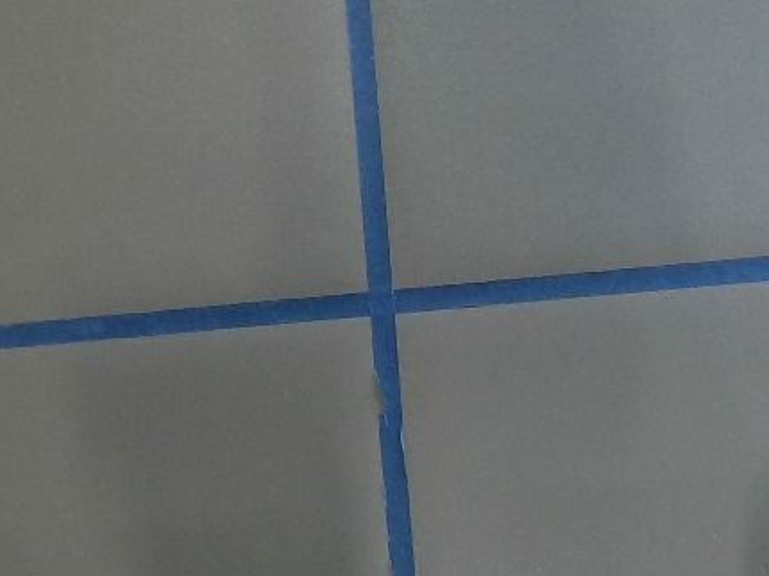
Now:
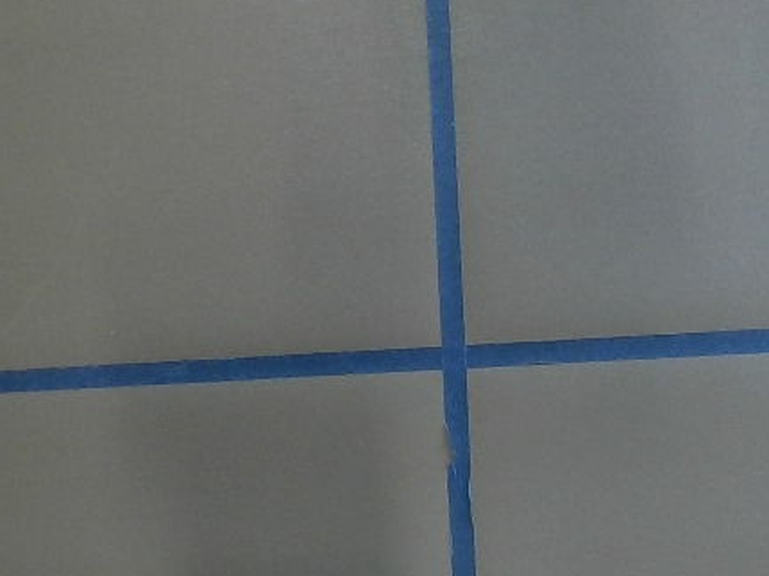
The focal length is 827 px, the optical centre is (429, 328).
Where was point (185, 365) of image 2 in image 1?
[101, 321]
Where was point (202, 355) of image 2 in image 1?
[119, 309]
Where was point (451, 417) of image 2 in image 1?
[381, 365]
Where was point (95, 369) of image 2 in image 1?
[8, 328]
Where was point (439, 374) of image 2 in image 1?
[367, 321]
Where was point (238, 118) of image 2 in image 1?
[147, 60]
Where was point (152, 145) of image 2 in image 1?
[58, 91]
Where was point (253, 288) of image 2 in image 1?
[169, 238]
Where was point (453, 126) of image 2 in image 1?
[373, 60]
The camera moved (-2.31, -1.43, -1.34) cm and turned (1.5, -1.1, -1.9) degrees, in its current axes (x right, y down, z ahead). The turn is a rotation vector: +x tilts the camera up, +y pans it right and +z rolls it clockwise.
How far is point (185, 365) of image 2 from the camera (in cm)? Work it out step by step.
Same point in image 1: (101, 321)
Lens distortion: small
Corrected for the turn = (101, 321) rotated by (-1.5, 1.1, 1.9) degrees = (119, 332)
Disparity in x = 119 - 185 = -66 px
Pixels from centre = 119 - 429 = -310 px
Depth = (focal length × move right - pixels from centre × move ahead) / disparity = (827 × (-2.31) - (-310) × (-1.34)) / (-66) = (-1910.37 - 415.4) / (-66) = -2325.77 / (-66) = 35.2 cm
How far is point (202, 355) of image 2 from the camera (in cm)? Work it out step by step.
Same point in image 1: (119, 309)
Lens distortion: small
Corrected for the turn = (119, 309) rotated by (-1.5, 1.1, 1.9) degrees = (138, 321)
Disparity in x = 138 - 202 = -64 px
Pixels from centre = 138 - 429 = -291 px
Depth = (focal length × move right - pixels from centre × move ahead) / disparity = (827 × (-2.31) - (-291) × (-1.34)) / (-64) = (-1910.37 - 389.94) / (-64) = -2300.31 / (-64) = 35.9 cm
